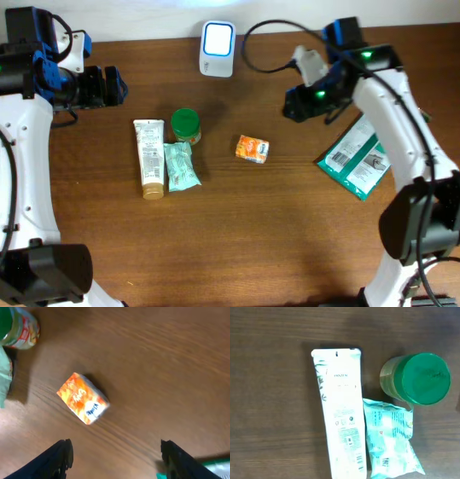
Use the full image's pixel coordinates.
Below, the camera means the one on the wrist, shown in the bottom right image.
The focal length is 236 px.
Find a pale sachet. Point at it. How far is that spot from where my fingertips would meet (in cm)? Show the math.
Where the fingertips would meet: pixel (330, 454), depth ≈ 9.5 cm
Pale sachet: pixel (390, 440), depth ≈ 33.2 cm
Ahead = object depth − fingertip depth = 33.2 − 9.5 = 23.7 cm
Right of the fingertips ≈ 8.3 cm
Down from the fingertips ≈ 6.3 cm
Distance = √(ahead² + right² + down²) = √(23.7² + 8.3² + 6.3²) = 25.9 cm
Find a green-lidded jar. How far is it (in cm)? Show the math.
Pixel: (423, 378)
Opposite edges: (415, 354), (415, 404)
Size in pixels = 404 − 354 = 50 px
Real size ≈ 6.2 cm
Distance from the camera = focal length × real size / size in pixels = 236 × 6.2 / 50 = 29.3 cm
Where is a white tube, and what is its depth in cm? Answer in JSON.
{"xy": [339, 418], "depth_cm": 32.6}
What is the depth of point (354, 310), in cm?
36.8
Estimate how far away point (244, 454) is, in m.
0.341
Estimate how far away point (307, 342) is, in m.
0.357
